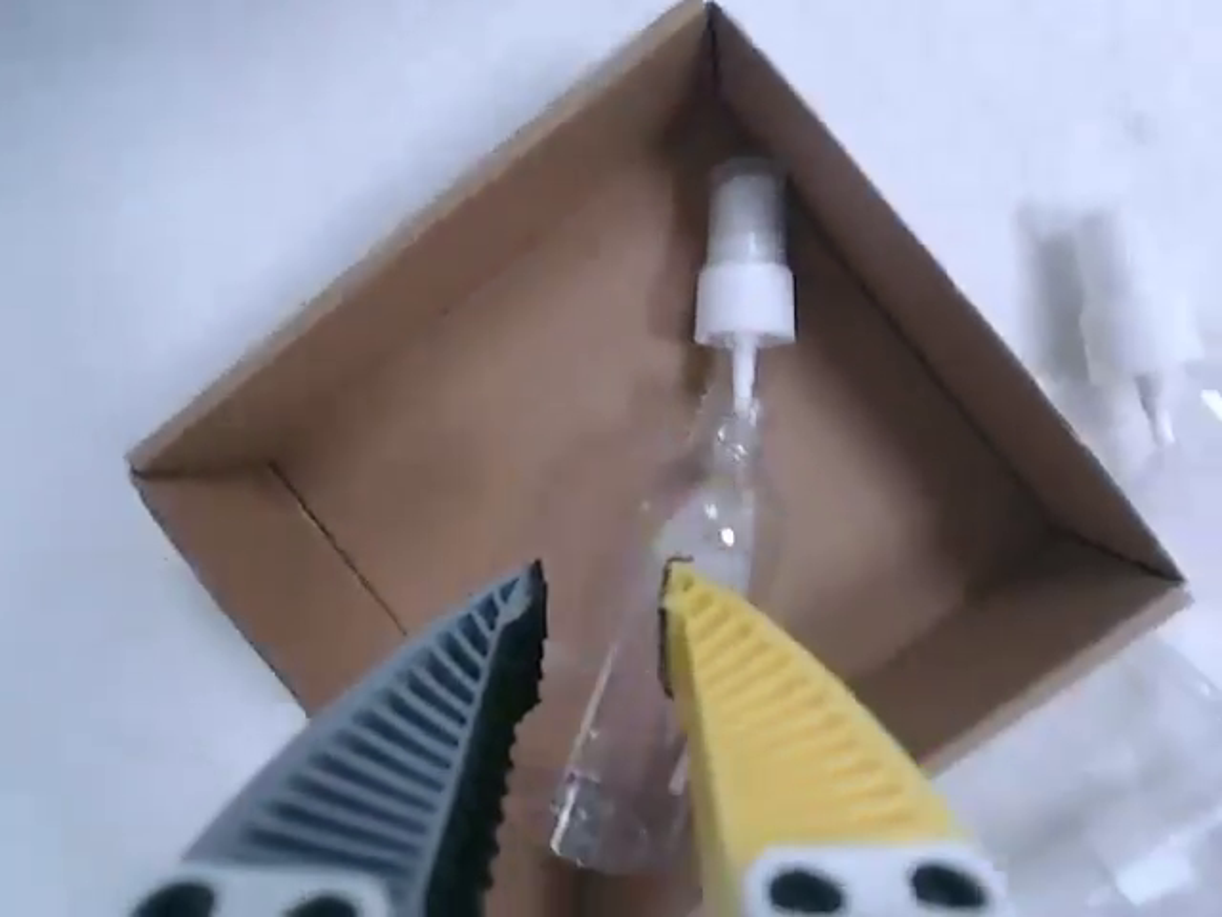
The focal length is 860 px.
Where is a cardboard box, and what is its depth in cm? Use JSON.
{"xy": [447, 425], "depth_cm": 24.3}
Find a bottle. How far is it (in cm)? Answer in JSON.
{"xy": [711, 514], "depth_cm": 22.4}
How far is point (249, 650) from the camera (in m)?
0.261
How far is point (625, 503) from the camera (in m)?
0.238
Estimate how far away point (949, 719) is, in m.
0.188
